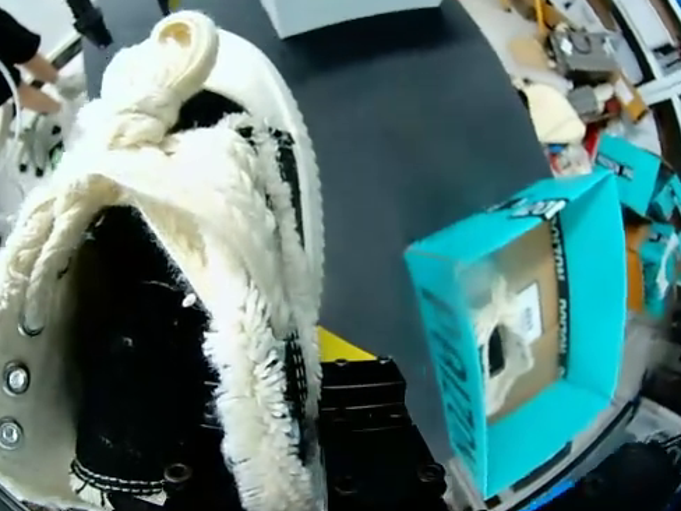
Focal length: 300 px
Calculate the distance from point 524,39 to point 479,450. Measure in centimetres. 191 cm
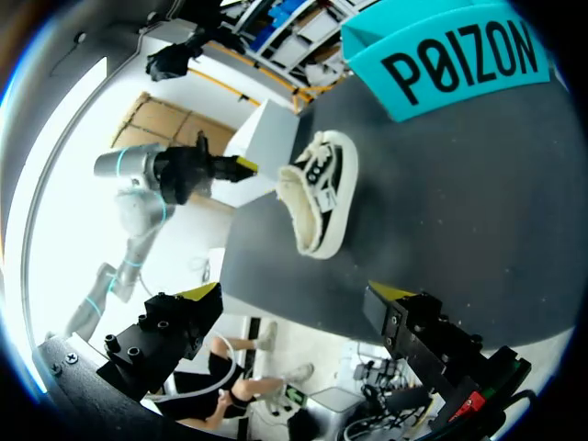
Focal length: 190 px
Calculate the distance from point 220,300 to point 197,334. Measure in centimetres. 3 cm
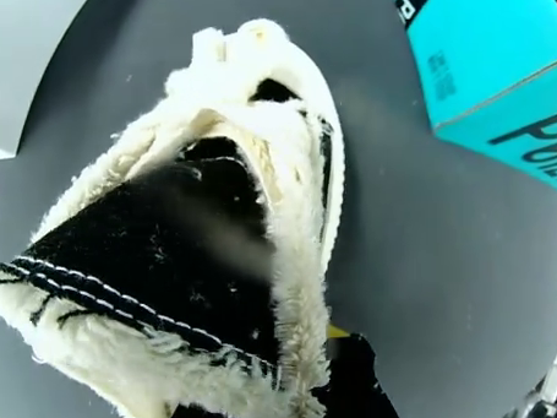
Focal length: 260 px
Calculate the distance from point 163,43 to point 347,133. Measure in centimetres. 16 cm
